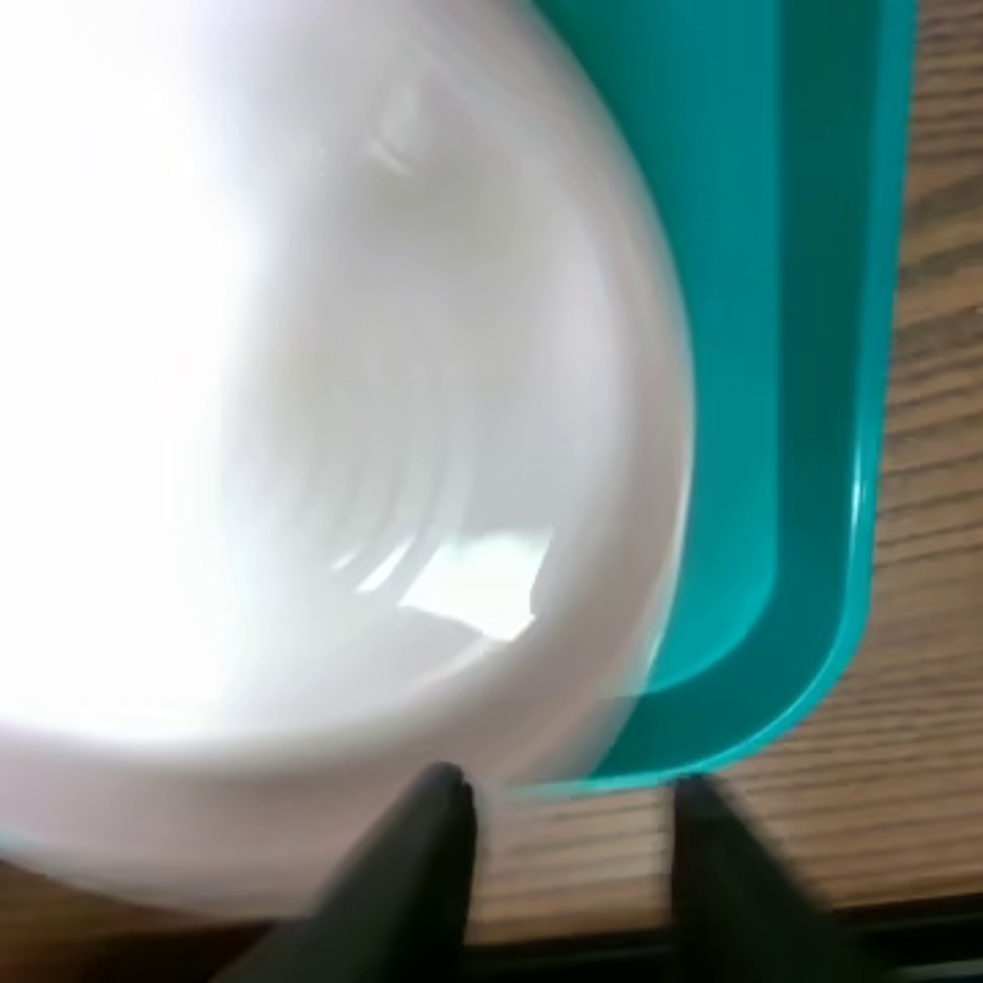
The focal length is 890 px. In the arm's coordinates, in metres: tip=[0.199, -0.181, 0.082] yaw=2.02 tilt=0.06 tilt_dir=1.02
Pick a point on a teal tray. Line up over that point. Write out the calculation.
Teal tray: pixel (754, 86)
Spot straight below the gripper: (555, 467)
Error right in the image ≈ 0.032 m
Error up in the image ≈ 0.064 m
Image right, in the arm's axes = (cos(yaw), sin(yaw)) = (cos(2.02), sin(2.02)) = (-0.434, 0.901)
Image up, in the arm's axes = (-sin(yaw), cos(yaw)) = (-0.901, -0.434)
Move = error right * image right + error up * image up = 0.032 * (-0.434, 0.901) + 0.064 * (-0.901, -0.434) = (-0.072, 0.001) m
Goal = tip + move = (0.199, -0.181) + (-0.072, 0.001) = (0.127, -0.180) m
Length of the move = sqrt((-0.072)^2 + 0.001^2) = 0.072 m
Lined up to begin with (within 0.02 m)? 0.072 >= 0.02, so no
